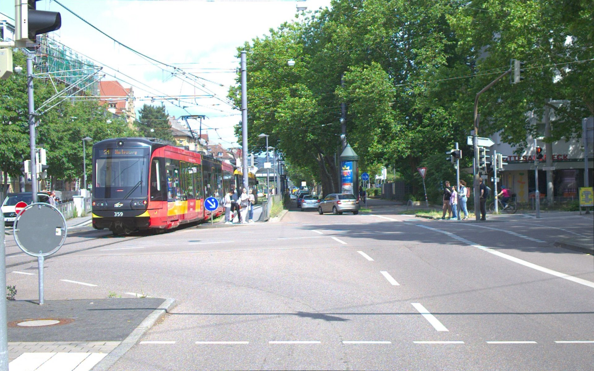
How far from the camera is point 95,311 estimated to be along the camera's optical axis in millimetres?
12585

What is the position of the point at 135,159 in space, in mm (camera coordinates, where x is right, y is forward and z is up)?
(-5754, 38097, 816)

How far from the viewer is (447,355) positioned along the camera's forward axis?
31.6ft

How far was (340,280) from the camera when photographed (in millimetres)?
18126

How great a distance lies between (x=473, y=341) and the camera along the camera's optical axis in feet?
34.5

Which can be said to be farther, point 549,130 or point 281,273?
point 549,130

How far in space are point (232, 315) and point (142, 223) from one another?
80.3 feet

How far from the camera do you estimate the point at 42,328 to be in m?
11.4

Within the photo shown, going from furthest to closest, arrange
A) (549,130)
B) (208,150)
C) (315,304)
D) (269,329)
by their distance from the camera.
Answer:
(549,130) → (208,150) → (315,304) → (269,329)

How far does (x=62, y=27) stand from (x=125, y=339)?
350 cm

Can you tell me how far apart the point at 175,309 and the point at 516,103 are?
51780mm

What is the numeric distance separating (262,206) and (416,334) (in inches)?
1566

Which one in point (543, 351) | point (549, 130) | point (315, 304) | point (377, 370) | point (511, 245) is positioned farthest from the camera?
point (549, 130)

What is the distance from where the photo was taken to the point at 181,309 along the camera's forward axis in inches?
523

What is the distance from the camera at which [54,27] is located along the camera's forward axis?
8.09 m

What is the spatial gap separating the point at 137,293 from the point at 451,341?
658 centimetres

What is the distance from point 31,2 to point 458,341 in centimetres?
524

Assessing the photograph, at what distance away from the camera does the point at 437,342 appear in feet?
34.0

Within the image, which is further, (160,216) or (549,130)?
(549,130)

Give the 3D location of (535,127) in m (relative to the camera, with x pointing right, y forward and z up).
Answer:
(16.21, 71.49, 3.66)

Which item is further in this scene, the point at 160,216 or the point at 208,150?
the point at 208,150

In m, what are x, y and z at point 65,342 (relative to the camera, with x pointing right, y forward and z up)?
(-2.24, 10.36, -1.56)

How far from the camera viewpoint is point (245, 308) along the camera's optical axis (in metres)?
13.5
